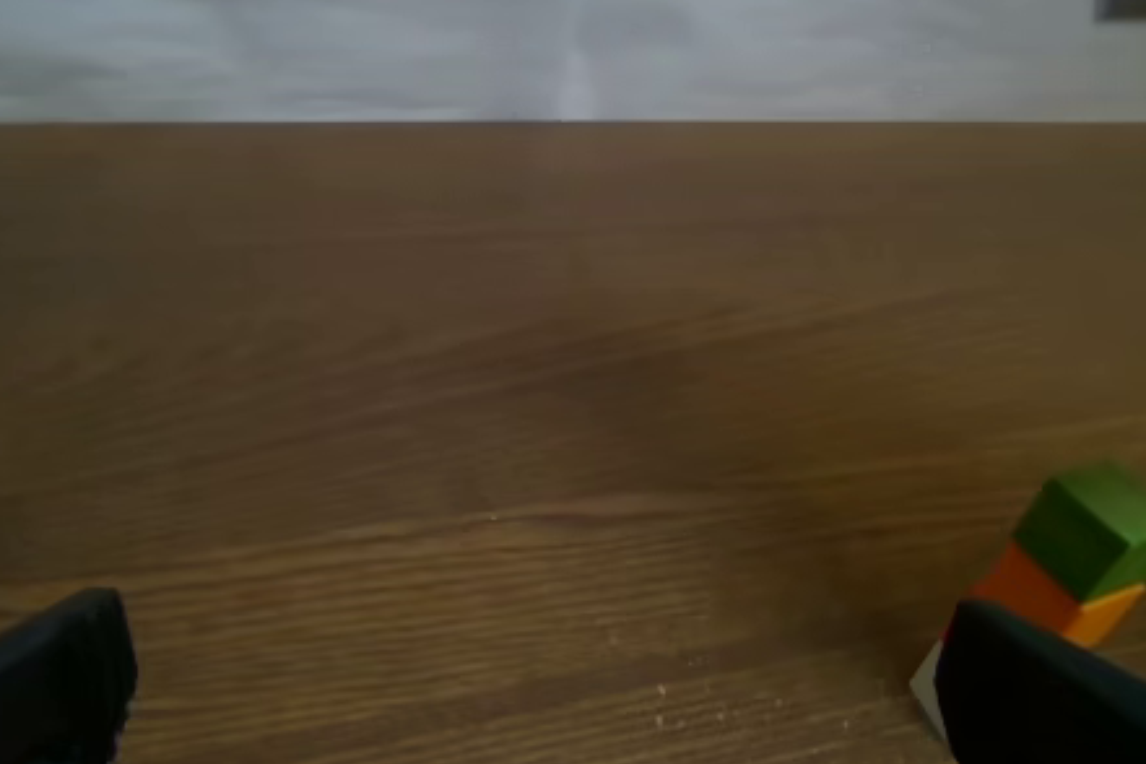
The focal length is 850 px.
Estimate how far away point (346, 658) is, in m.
0.274
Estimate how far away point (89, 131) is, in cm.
55.7
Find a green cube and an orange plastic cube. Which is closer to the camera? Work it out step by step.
Green cube: pixel (1100, 531), depth ≈ 22.8 cm
Orange plastic cube: pixel (1019, 585), depth ≈ 25.5 cm
Compare the depths: 22.8 < 25.5
Closer to the camera: green cube
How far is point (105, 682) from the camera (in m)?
0.094
